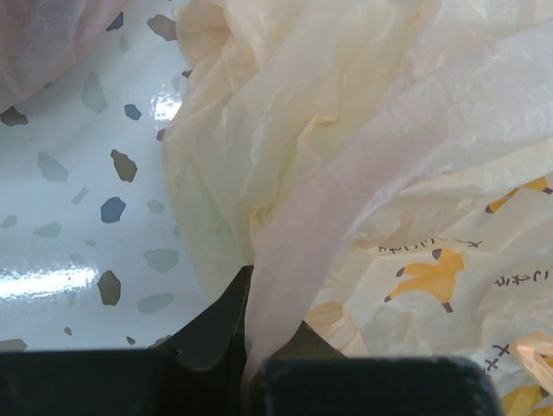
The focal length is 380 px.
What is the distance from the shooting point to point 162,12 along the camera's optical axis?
0.709ft

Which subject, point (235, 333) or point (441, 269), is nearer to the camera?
point (235, 333)

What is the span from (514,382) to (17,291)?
0.295 m

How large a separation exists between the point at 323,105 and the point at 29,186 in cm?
16.1

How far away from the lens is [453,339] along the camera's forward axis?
0.873ft

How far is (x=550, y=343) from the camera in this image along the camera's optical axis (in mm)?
222

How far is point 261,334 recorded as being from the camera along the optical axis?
0.081 m

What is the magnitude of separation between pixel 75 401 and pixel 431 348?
28.0cm

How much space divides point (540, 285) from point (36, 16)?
1.031 ft

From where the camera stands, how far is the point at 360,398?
32 millimetres

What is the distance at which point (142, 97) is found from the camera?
216 millimetres

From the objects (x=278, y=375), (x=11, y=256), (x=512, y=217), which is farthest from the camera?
(x=512, y=217)

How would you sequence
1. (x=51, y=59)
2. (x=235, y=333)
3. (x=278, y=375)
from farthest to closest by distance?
(x=51, y=59) → (x=235, y=333) → (x=278, y=375)

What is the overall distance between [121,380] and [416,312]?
27.0 cm

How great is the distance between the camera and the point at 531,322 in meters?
0.240

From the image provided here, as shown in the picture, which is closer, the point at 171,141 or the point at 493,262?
the point at 171,141

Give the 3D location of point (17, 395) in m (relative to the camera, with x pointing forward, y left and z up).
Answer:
(0.031, 0.022, -0.016)

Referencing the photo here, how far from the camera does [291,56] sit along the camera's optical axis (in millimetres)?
187

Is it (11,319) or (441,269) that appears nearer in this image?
(11,319)

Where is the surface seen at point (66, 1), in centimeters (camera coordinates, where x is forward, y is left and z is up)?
(15.1, 8.3, 8.2)

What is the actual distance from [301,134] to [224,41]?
75 mm

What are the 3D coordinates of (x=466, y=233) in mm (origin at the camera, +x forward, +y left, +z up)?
(268, -135, -18)

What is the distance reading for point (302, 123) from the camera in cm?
18.6
